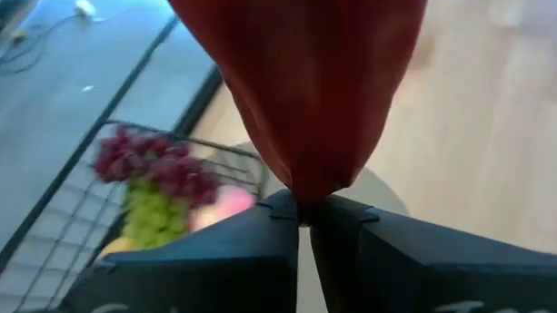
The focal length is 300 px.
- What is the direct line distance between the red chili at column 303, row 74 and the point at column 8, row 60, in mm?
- About 3123 mm
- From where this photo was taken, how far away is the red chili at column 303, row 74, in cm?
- About 7.0 cm
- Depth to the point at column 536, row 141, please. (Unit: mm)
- About 349 mm
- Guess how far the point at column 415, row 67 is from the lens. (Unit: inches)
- About 17.0 in
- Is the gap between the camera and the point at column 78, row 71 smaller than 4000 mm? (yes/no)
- Yes
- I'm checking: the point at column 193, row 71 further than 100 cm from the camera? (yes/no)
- Yes
